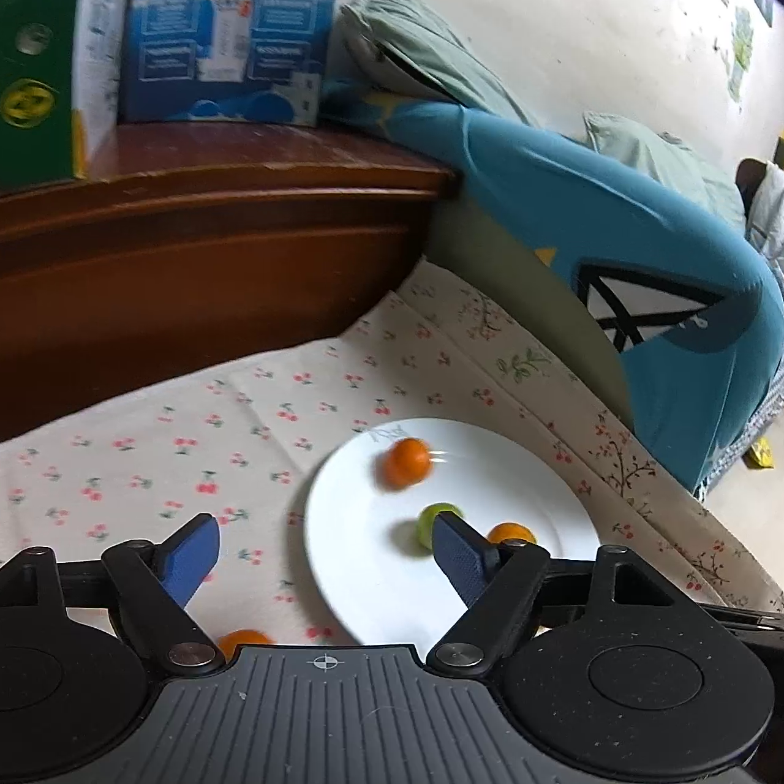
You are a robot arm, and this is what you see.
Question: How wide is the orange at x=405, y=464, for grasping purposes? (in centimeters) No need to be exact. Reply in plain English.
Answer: About 3cm.

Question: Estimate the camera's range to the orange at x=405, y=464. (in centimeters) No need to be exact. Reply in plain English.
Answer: About 30cm.

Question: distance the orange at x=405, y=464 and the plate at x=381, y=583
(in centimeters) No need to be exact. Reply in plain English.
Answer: Around 8cm, point to point.

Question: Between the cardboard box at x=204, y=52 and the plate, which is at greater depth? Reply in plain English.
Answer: The cardboard box is further.

